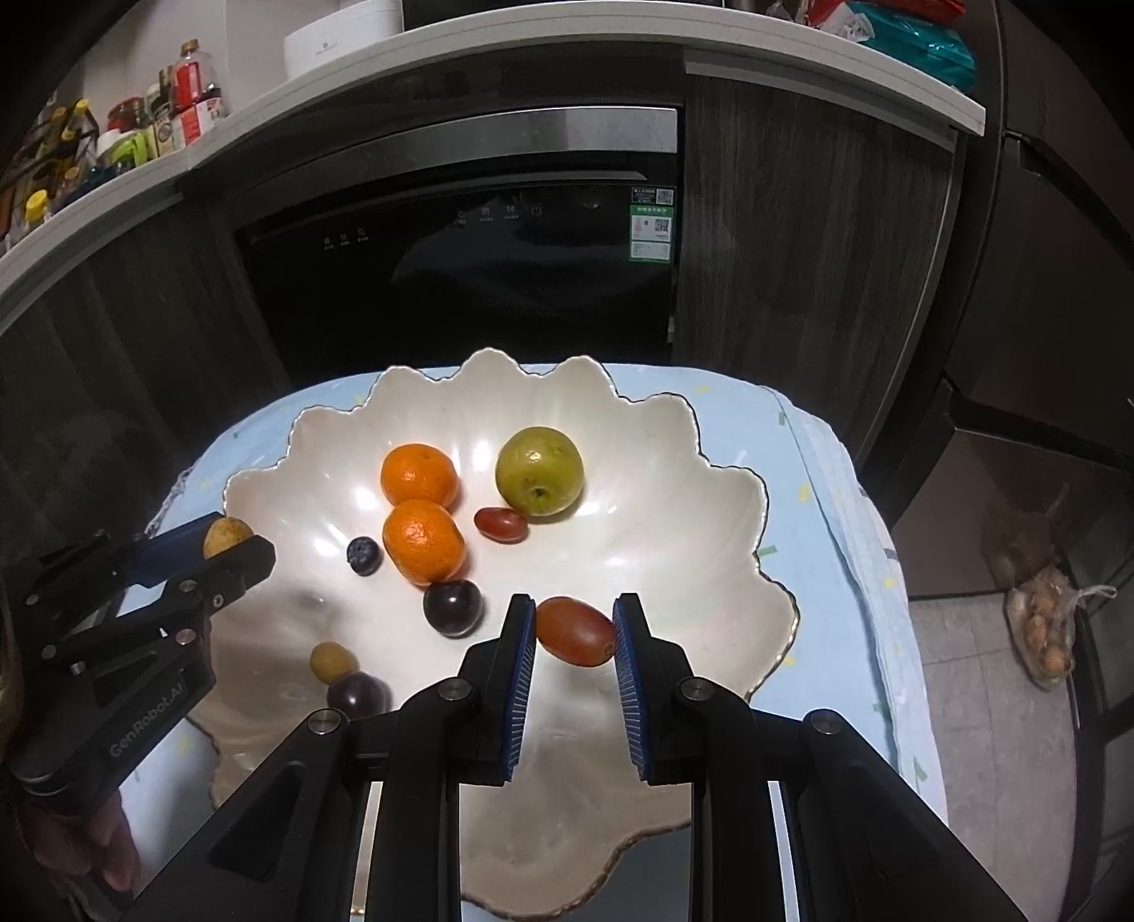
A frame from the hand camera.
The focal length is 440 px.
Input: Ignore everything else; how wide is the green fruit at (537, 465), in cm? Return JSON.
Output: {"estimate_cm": 4.7}
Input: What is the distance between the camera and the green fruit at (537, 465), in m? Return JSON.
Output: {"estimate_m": 0.221}
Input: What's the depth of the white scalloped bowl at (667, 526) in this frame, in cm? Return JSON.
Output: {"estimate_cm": 21.5}
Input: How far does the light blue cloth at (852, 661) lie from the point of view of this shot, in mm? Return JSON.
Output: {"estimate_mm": 178}
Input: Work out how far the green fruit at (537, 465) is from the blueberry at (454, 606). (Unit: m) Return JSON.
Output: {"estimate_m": 0.081}
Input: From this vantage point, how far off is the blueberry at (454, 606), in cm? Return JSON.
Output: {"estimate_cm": 19.1}
